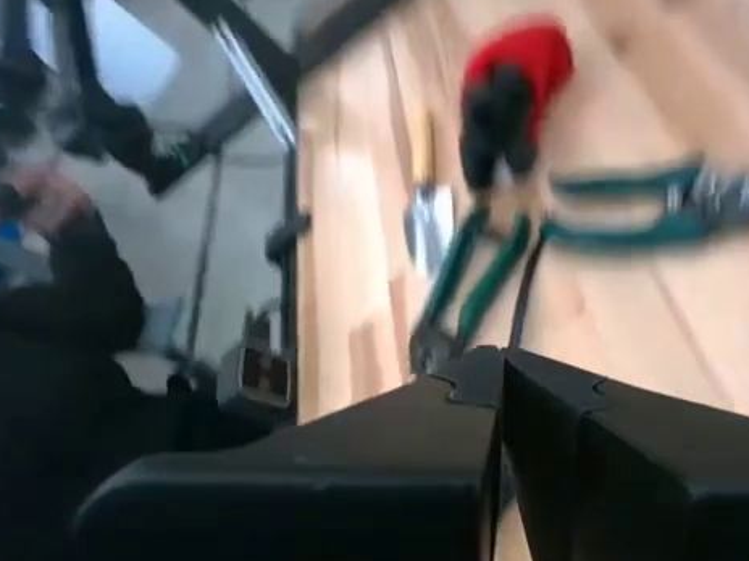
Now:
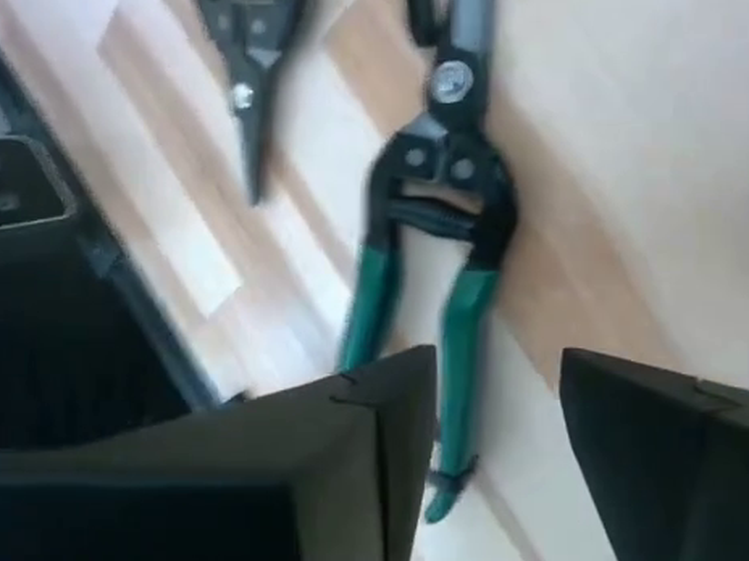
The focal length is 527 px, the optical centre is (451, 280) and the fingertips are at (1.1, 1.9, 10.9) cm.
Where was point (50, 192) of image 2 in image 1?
[283, 389]
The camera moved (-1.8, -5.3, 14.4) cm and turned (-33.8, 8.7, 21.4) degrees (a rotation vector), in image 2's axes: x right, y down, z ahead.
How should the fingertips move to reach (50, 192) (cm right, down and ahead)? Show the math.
In image 1: (283, 389)
Lens distortion: small
Without the rotation = (283, 389) rotated by (33.8, -8.7, -21.4) degrees = (181, 148)
Parallax in x = 181 - 50 = 131 px
Pixels from centre = 181 - 451 = -270 px
Depth = (focal length × move right - pixels from centre × move ahead) / parallax = (527 × (-1.8) - (-270) × 14.4) / 131 = (-948.6 - (-3888)) / 131 = 2939.4 / 131 = 22.4 cm
Right of the camera ≈ -17.3 cm
Down from the camera ≈ -3.8 cm
From the fingertips = (right, down, depth) - fingertips = (-17.3, -3.8, 22.4) - (1.1, 1.9, 10.9) = (-18.4, -5.7, 11.5) cm
Between the fingers? no
